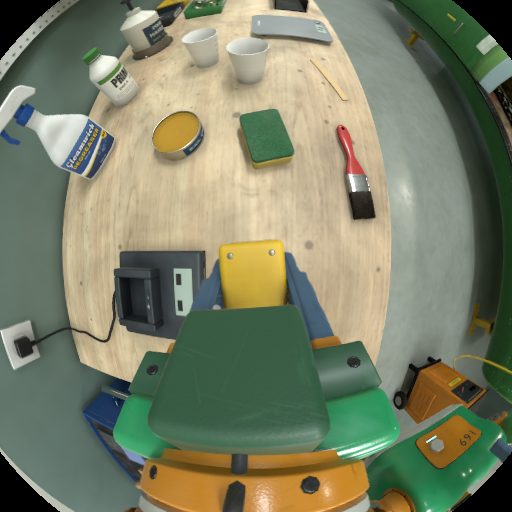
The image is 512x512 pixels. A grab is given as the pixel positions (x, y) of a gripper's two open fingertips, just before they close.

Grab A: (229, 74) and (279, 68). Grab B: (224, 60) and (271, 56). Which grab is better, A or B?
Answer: B

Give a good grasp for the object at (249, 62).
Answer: [[223, 59], [272, 57]]

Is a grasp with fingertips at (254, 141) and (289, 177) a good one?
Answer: No

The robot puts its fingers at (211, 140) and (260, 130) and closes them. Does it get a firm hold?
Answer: No

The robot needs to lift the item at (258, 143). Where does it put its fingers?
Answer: [[239, 146], [290, 136]]

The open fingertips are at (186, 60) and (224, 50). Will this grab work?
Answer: No

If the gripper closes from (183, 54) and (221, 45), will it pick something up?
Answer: Yes

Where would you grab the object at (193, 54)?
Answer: [[182, 56], [224, 44]]

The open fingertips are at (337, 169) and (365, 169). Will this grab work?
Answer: Yes

